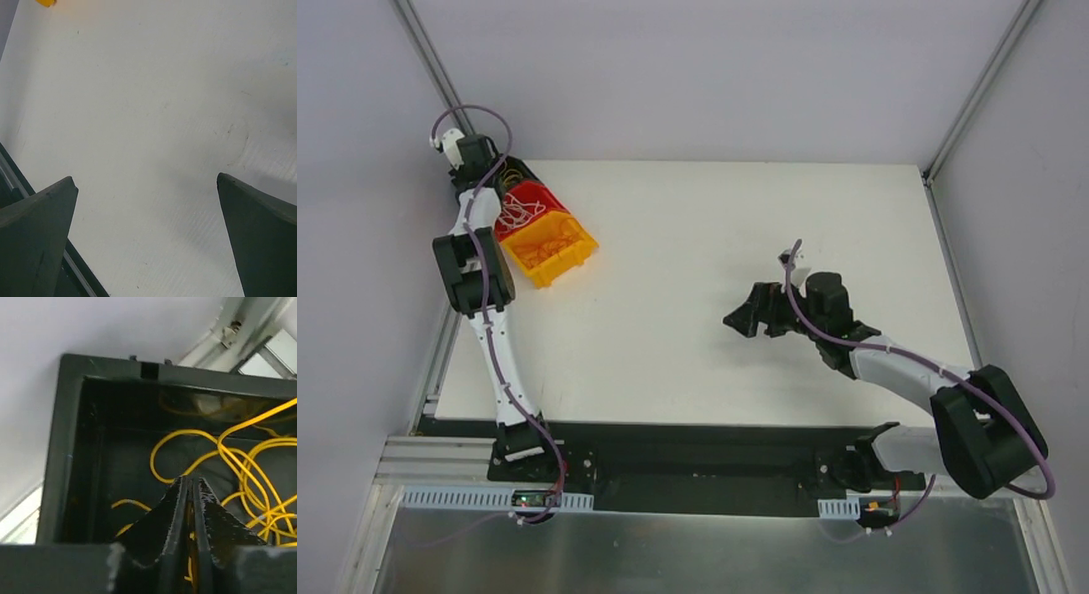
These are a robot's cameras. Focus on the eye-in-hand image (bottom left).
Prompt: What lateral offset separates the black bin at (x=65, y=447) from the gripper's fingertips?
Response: 4.4 centimetres to the left.

